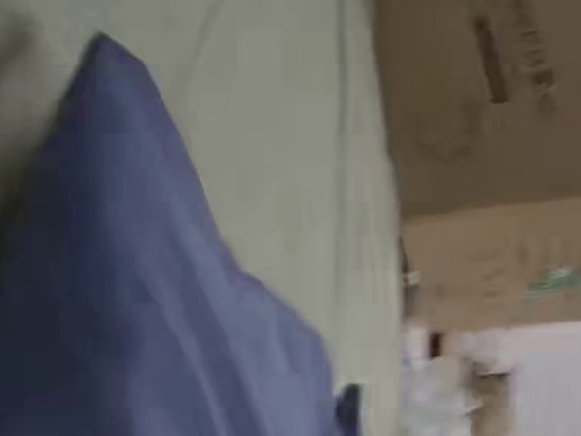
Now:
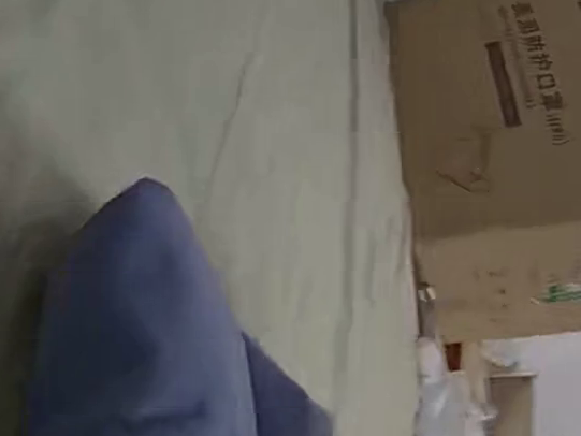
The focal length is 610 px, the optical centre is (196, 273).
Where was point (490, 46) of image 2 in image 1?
[477, 23]
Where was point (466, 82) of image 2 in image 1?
[452, 57]
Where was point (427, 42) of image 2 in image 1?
[413, 17]
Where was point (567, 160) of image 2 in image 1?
[558, 137]
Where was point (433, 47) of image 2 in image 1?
[418, 23]
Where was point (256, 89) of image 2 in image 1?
out of view
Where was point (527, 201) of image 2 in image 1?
[517, 177]
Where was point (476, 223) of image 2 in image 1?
[463, 200]
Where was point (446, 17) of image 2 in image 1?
out of view
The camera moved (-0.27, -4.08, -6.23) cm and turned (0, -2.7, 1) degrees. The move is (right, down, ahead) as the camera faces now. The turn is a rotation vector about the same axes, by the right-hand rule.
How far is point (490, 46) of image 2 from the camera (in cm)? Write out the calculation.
Same point in image 1: (477, 23)
Lens distortion: too large to triangulate
Estimated depth ≈ 104.4 cm
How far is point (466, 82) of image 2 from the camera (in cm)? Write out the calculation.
Same point in image 1: (452, 57)
Lens distortion: too large to triangulate
Estimated depth ≈ 104.0 cm
